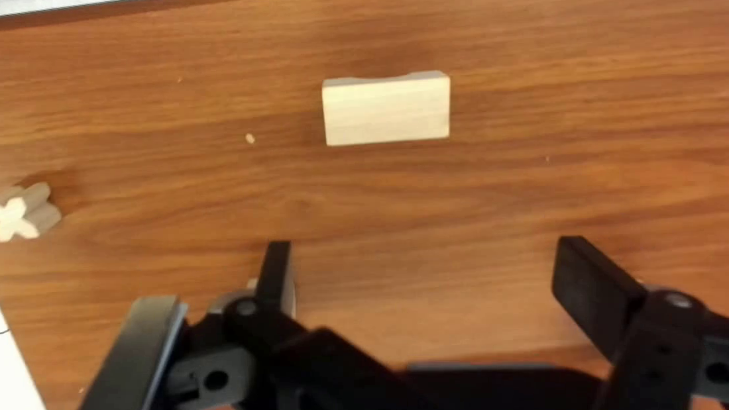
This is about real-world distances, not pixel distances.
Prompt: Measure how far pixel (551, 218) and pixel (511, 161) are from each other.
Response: 0.046 m

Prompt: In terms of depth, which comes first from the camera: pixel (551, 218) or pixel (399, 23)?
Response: pixel (399, 23)

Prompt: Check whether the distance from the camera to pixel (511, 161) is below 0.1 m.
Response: no

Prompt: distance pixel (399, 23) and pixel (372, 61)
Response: 0.024 m

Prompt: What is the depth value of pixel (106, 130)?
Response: 0.269 m

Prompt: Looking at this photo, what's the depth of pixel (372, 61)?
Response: 0.262 m

